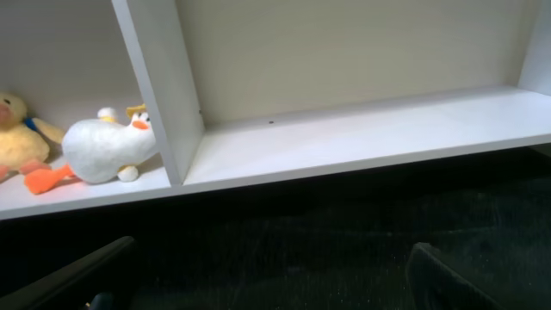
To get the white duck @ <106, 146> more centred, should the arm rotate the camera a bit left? yes
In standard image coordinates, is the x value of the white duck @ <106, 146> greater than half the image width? no
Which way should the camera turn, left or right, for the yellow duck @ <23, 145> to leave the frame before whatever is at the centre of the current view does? right
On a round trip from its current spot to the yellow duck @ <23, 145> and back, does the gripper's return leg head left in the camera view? no
